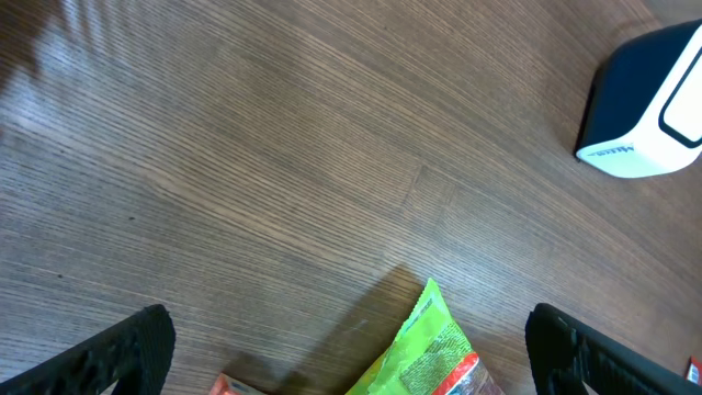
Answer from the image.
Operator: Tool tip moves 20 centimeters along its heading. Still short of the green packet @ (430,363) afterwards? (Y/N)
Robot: N
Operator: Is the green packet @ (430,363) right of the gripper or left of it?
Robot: Right
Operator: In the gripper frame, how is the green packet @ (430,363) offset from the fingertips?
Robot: 5.7 centimeters right, 14.7 centimeters down, 10.6 centimeters forward
